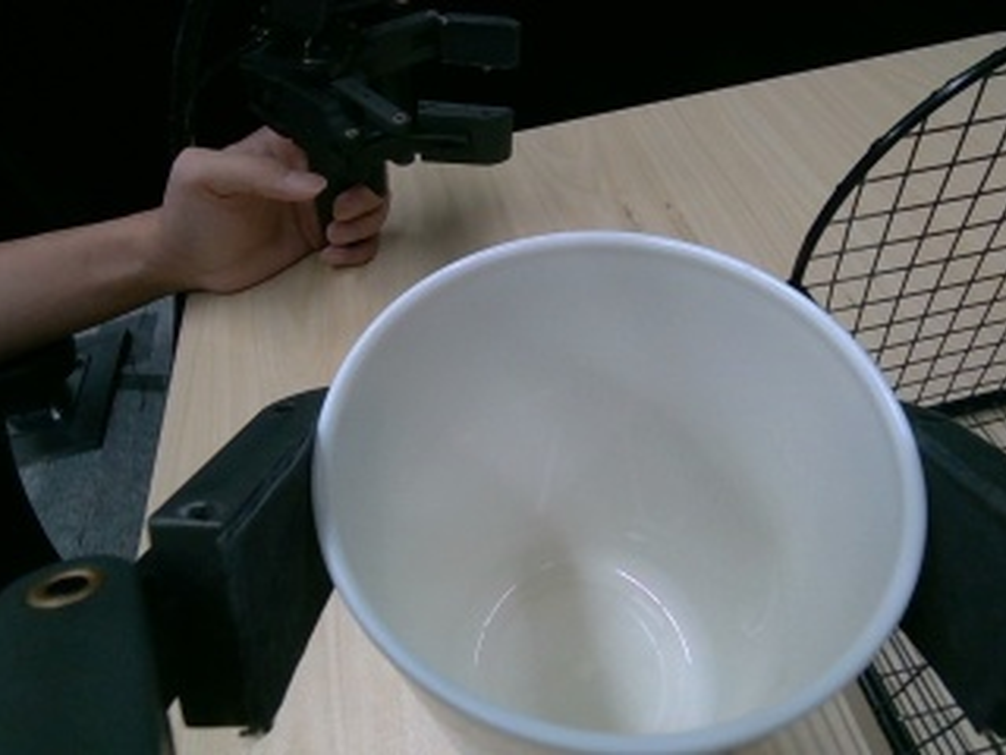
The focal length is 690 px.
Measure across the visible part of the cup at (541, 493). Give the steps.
Actual span ≈ 6.3 cm
Endpoints: (315, 493), (922, 493)
Span in the image = 922 − 315 = 607 px
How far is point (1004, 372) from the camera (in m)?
0.300
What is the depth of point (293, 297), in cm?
38.8
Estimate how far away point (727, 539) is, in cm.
10.8
